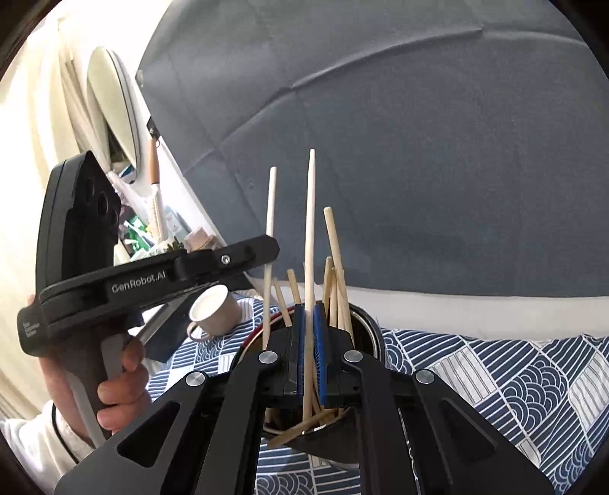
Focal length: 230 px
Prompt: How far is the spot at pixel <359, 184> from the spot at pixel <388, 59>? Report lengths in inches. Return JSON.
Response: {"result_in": 5.8}

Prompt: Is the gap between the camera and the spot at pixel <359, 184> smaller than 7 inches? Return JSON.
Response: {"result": false}

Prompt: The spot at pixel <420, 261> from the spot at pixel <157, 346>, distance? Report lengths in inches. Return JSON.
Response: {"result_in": 21.9}

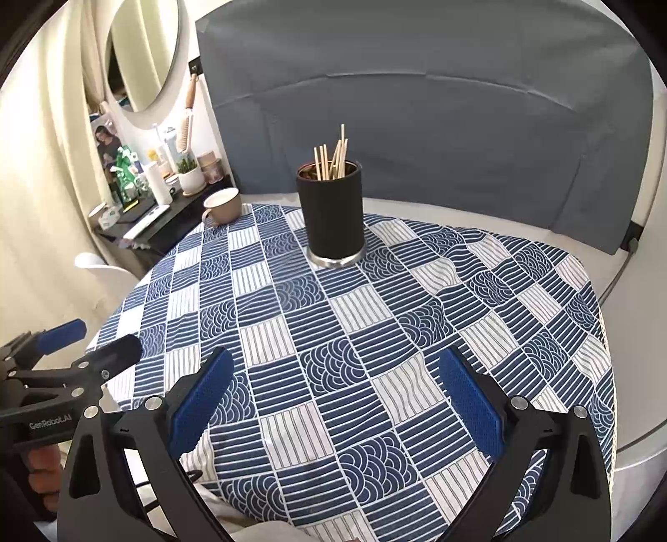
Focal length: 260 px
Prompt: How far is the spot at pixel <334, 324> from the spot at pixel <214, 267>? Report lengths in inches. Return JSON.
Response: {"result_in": 11.9}

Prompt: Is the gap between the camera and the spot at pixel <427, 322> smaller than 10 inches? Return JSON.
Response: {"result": false}

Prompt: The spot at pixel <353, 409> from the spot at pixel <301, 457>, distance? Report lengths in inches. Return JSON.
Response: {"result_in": 3.4}

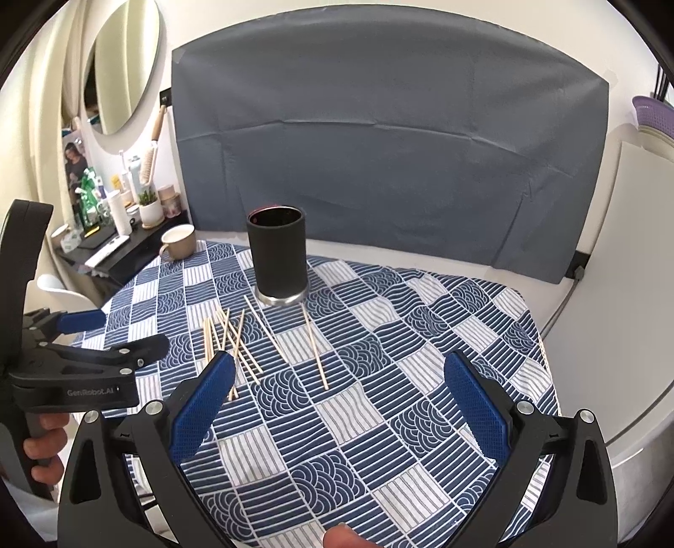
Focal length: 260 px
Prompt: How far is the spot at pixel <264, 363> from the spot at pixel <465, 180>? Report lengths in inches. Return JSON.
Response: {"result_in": 21.5}

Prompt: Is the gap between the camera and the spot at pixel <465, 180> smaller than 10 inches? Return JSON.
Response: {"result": false}

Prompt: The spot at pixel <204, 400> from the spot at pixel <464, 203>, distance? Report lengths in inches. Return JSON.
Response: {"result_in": 23.9}

